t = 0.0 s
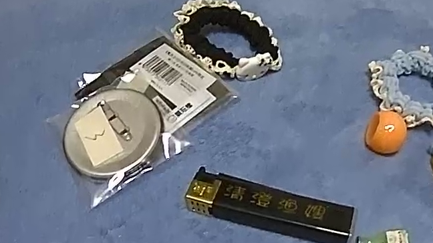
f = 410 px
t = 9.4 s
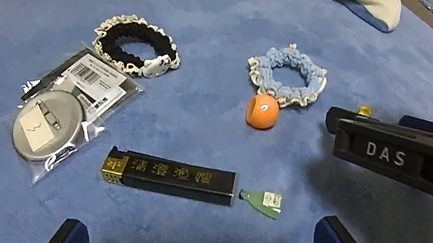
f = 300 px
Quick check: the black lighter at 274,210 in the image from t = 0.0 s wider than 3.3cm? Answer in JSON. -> {"value": false}
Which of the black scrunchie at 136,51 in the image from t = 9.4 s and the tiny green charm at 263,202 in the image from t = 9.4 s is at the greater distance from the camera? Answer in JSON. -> {"value": "black scrunchie"}
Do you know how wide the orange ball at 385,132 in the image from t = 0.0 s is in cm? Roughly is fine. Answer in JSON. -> {"value_cm": 2}
